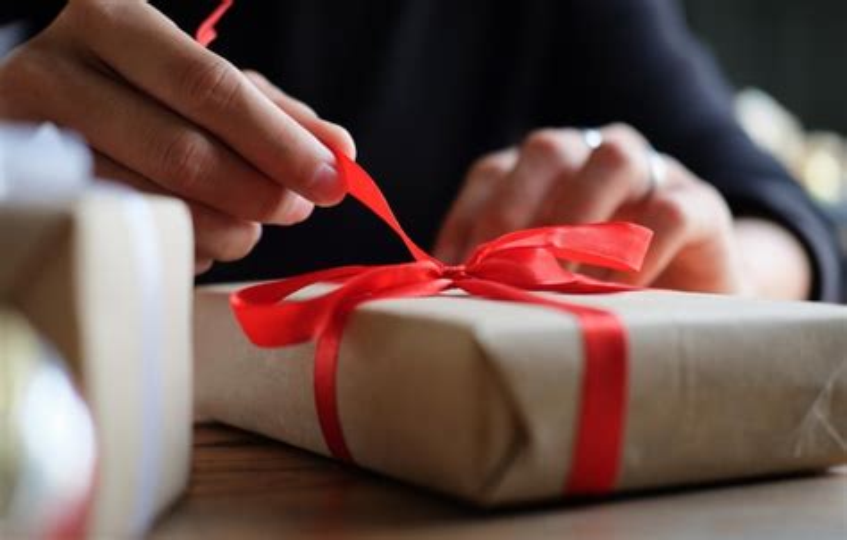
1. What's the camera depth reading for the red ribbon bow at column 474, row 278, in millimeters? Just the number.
555
